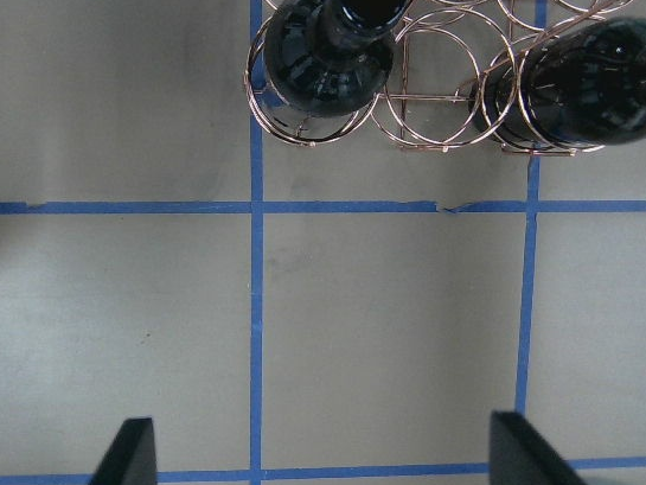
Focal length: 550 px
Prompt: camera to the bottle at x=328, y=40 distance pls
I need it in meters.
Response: About 0.249 m.

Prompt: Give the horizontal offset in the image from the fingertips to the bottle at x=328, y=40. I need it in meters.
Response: 0.011 m right.

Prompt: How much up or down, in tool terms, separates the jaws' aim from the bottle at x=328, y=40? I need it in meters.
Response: 0.133 m up.

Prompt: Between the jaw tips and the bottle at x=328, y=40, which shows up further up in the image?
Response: The bottle at x=328, y=40.

